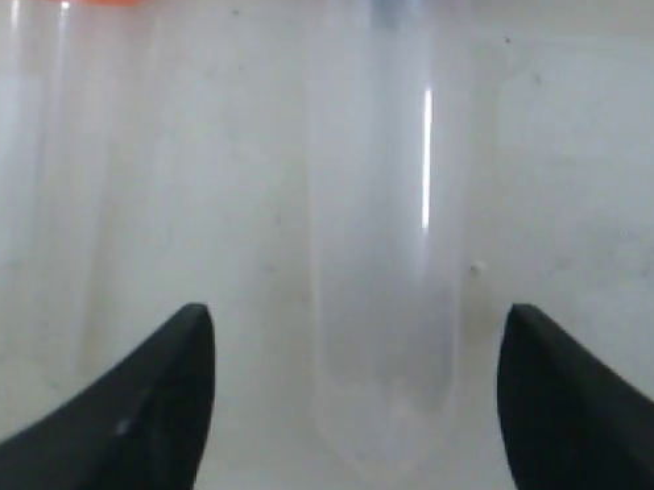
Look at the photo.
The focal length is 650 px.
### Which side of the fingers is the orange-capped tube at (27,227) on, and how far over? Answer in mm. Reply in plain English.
It comes to 74 millimeters left.

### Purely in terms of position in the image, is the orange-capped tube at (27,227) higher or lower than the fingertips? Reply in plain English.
The orange-capped tube at (27,227) is higher in the image.

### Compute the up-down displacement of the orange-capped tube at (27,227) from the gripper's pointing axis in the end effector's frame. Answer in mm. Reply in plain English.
You need 11 millimeters up.

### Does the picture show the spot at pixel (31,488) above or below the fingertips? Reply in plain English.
The spot at pixel (31,488) appears below the fingertips in the picture.

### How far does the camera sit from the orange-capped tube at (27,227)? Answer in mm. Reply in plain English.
That's 146 millimeters.

